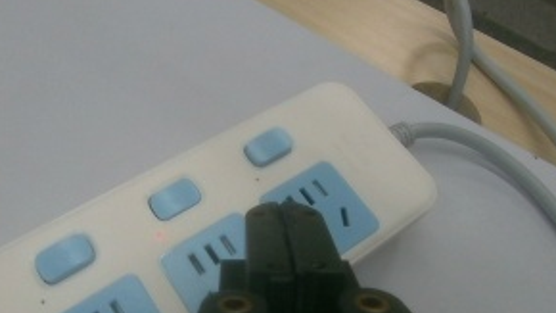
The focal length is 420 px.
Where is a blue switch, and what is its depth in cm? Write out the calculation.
Position in the image: (177, 196)
Opposite edges: (154, 211), (196, 187)
Size in the image = sqrt((196 - 154)**2 + (211 - 187)**2) = 48 px
Physical size ~ 1.7 cm
Distance = focal length * physical size / size in the image = 420 * 1.7 / 48 = 14.9 cm
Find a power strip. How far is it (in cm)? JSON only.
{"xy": [89, 290], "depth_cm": 13.5}
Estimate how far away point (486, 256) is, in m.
0.188
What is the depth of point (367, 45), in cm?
27.1
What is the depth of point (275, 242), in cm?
9.1
